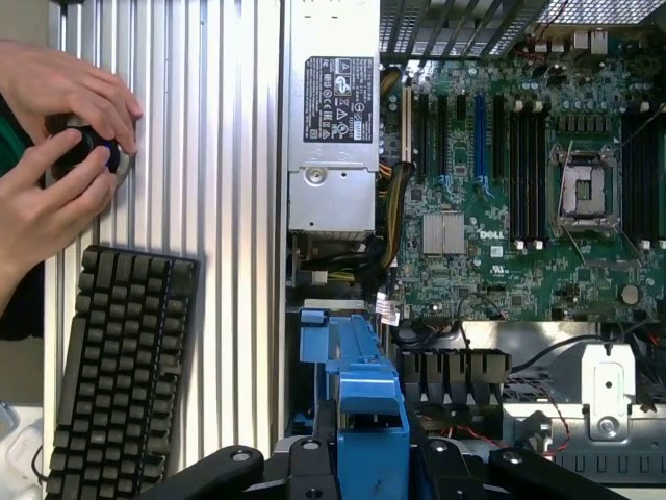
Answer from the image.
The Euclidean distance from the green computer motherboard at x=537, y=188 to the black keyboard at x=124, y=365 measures 47.3 cm.
